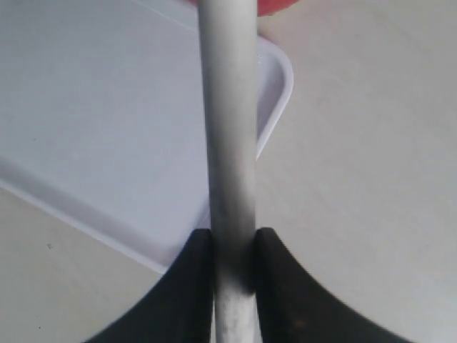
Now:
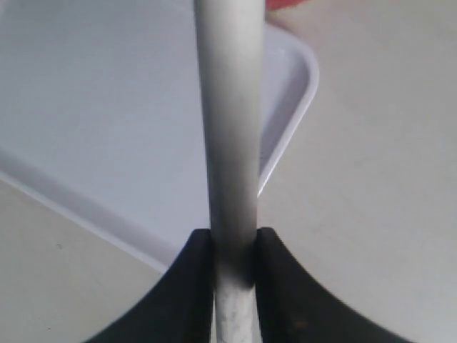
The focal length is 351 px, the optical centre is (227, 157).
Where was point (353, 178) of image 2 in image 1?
[329, 172]
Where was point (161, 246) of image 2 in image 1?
[150, 244]
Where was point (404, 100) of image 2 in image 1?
[371, 99]
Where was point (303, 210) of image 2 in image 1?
[284, 204]
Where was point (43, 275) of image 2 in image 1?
[36, 277]
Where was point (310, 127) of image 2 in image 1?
[288, 126]
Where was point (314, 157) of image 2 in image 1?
[292, 154]
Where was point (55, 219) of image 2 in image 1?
[47, 222]
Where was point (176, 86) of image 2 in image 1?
[161, 91]
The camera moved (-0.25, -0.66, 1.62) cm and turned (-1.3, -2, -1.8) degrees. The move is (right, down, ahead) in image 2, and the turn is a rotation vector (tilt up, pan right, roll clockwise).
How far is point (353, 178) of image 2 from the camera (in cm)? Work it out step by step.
In image 1: (329, 172)
Lens distortion: small
Without the rotation = (329, 172) rotated by (1.3, 2, 1.8) degrees = (342, 168)
Disparity in x = 342 - 353 = -11 px
Pixels from centre = 342 - 227 = 115 px
Depth = (focal length × move right - pixels from centre × move ahead) / disparity = (351 × (-0.25) - 115 × 1.62) / (-11) = (-87.75 - 186.3) / (-11) = -274.05 / (-11) = 24.9 cm
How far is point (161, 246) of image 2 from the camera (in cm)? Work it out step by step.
In image 1: (150, 244)
Lens distortion: small
Without the rotation = (150, 244) rotated by (1.3, 2, 1.8) degrees = (161, 233)
Disparity in y = 233 - 246 = -13 px
Pixels from centre = 233 - 157 = 76 px
Depth = (focal length × move down - pixels from centre × move ahead) / disparity = (351 × (-0.66) - 76 × 1.62) / (-13) = (-231.66 - 123.12) / (-13) = -354.78 / (-13) = 27.3 cm
